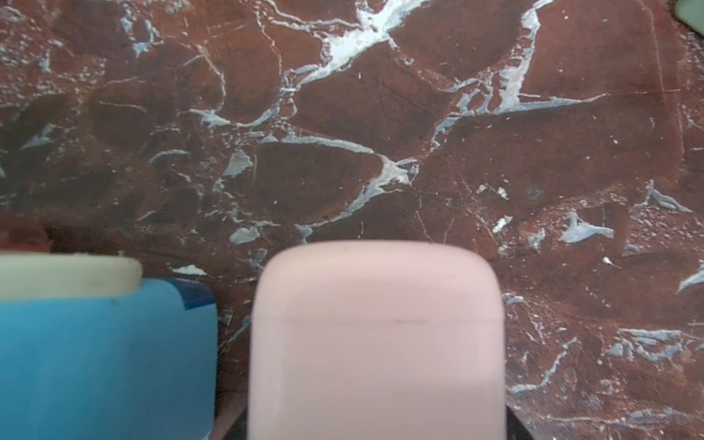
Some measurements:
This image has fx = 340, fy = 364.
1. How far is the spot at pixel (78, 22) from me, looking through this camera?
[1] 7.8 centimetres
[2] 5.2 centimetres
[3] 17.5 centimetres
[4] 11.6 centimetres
3
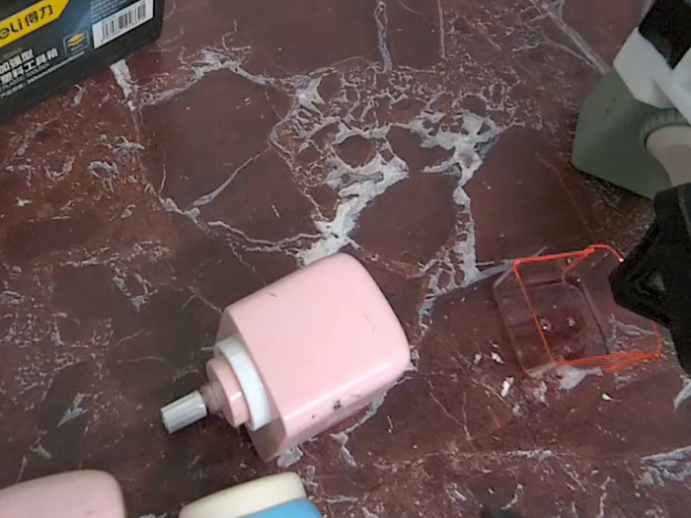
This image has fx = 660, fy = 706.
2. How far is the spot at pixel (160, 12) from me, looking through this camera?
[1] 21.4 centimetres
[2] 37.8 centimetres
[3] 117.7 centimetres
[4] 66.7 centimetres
2
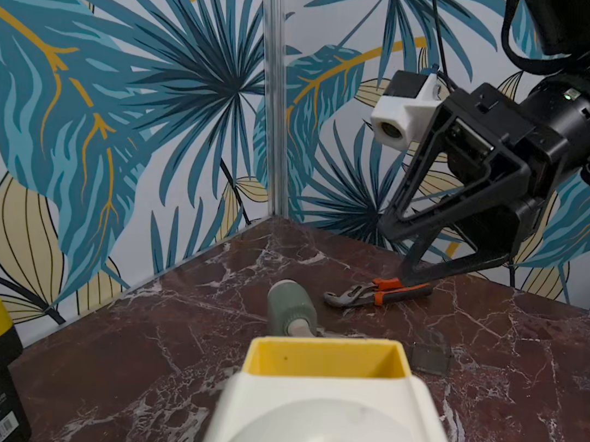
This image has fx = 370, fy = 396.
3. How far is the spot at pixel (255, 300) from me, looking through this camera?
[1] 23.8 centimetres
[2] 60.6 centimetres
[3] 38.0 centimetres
2
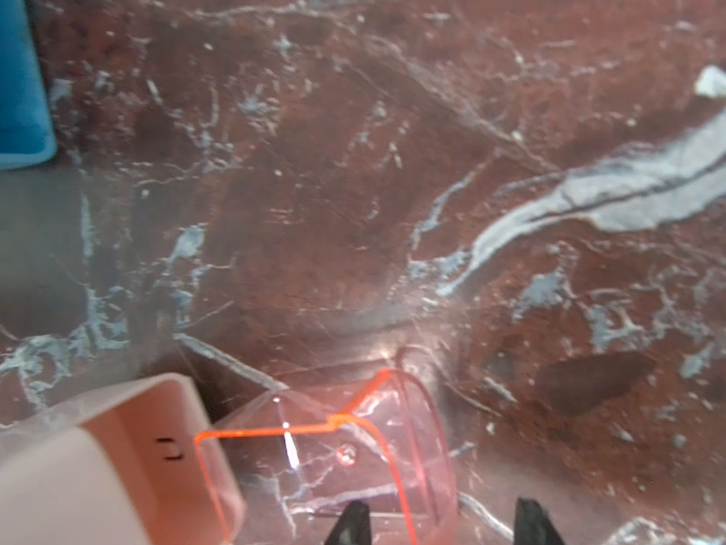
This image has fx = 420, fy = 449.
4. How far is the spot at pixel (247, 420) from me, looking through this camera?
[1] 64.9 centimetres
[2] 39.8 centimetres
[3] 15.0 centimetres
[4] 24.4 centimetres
3
